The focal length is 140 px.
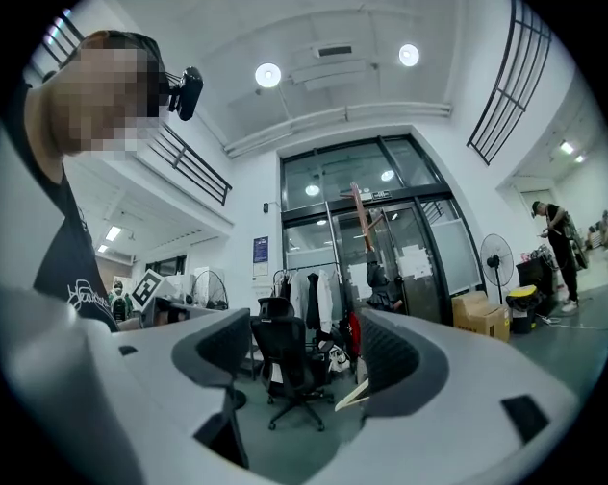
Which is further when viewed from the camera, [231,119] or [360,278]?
[231,119]

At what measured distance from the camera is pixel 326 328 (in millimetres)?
1534

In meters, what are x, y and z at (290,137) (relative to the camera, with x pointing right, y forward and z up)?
(-0.335, 3.041, 2.519)

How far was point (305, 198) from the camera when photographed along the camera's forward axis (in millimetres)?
2909

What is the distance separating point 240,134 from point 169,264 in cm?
409.2

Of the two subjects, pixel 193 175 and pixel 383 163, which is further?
pixel 383 163

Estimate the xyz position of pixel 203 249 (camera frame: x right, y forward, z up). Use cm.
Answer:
(-213.7, 273.8, -14.6)

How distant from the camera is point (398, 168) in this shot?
241.9 centimetres

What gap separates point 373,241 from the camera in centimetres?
219.4

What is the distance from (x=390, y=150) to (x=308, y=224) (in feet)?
8.143

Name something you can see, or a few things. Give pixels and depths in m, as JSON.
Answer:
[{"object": "umbrella", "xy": [376, 275], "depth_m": 0.505}]

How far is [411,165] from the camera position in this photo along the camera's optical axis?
2.502 m

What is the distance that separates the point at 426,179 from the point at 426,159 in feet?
1.776

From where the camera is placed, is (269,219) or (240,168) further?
(240,168)

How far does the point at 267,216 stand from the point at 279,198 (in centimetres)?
54.7

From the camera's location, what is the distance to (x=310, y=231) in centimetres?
255.9

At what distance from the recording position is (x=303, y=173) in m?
3.144

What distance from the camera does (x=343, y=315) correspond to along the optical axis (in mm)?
1765
